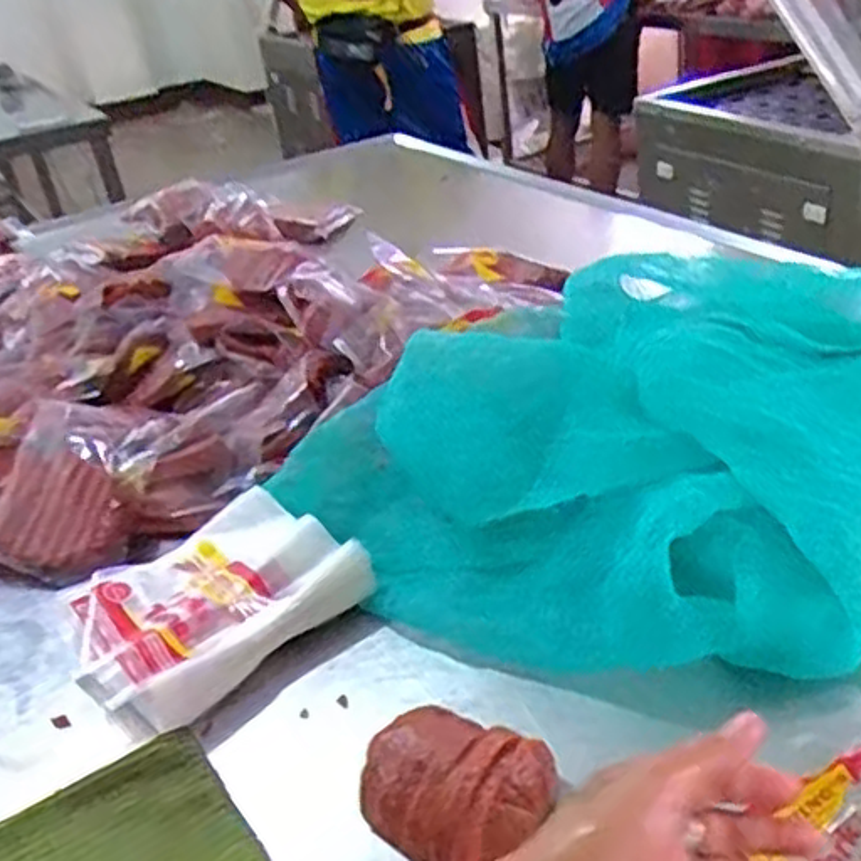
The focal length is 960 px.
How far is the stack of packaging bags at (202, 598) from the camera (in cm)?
72.2
